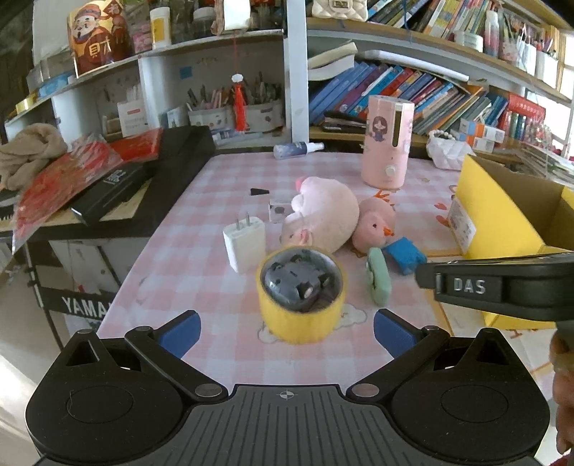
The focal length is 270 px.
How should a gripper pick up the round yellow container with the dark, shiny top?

Grip its sides gently and keep it upright.

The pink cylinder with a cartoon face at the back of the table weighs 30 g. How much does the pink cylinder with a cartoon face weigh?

30 g

To grasp the white plug adapter @ column 245, row 243, what opening width is needed?

around 4.5 centimeters

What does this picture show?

A black gripper with blue fingertips faces a table with a checked cloth holding small objects, with shelves of books and stationery behind it.

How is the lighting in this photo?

The scene is brightly and evenly lit.

